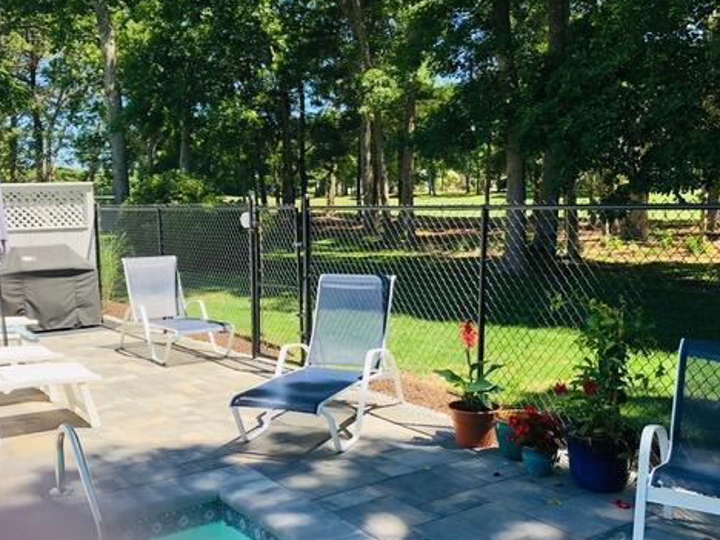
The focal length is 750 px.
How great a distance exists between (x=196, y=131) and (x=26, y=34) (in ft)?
40.8

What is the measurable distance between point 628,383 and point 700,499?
1.26 m

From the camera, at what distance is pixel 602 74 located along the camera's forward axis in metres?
12.4

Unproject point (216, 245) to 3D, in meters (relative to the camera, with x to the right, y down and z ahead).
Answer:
(-3.58, -0.61, 18.53)

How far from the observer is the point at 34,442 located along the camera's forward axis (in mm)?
5182

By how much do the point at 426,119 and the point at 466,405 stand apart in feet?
43.5

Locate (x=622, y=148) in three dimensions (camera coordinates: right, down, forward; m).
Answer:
(4.30, -1.99, 12.65)

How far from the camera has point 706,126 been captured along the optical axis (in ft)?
40.5

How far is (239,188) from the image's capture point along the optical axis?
135 feet

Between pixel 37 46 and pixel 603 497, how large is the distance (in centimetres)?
3703

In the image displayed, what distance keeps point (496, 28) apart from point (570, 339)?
329 inches

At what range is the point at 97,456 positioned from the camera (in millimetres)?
4895

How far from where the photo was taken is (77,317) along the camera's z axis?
999 cm

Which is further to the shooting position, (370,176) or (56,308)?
(370,176)

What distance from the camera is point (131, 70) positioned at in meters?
20.9

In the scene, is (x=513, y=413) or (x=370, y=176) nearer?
(x=513, y=413)

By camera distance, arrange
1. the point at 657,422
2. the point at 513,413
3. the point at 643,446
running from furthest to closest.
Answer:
the point at 657,422 → the point at 513,413 → the point at 643,446

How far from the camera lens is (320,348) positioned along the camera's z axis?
6121 millimetres

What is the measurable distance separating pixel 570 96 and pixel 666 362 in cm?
606

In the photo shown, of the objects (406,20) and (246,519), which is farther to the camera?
(406,20)

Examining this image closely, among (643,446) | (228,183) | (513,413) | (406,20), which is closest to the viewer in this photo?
(643,446)

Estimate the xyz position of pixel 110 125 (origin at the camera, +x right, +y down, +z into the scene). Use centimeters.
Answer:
(-643, -371, 1915)

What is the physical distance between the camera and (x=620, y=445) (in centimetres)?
425
